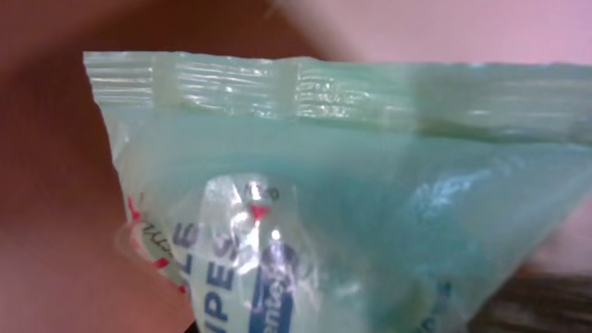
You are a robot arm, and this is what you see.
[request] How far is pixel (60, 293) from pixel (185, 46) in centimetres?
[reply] 36.3 centimetres
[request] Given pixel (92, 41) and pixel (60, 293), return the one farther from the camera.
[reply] pixel (92, 41)
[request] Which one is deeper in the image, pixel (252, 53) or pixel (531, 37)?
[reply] pixel (252, 53)
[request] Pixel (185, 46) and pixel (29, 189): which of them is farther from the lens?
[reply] pixel (185, 46)
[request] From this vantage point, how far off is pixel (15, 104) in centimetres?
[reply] 37.4 centimetres
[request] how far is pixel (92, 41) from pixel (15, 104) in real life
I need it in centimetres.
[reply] 12.7 centimetres
